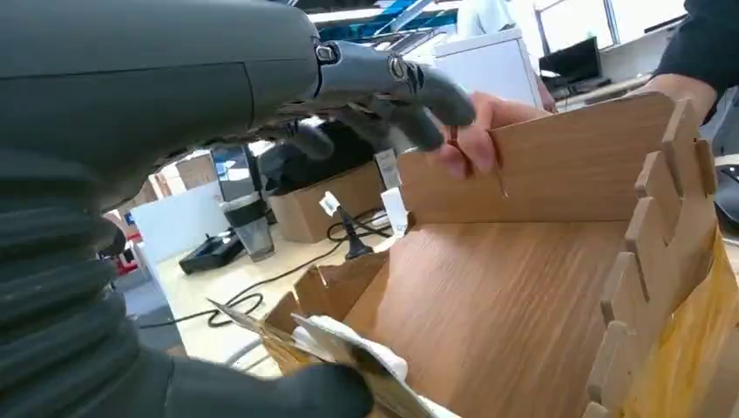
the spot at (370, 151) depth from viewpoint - 87.1 cm
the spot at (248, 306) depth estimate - 53.7 cm
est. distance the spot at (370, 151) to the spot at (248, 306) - 46.6 cm
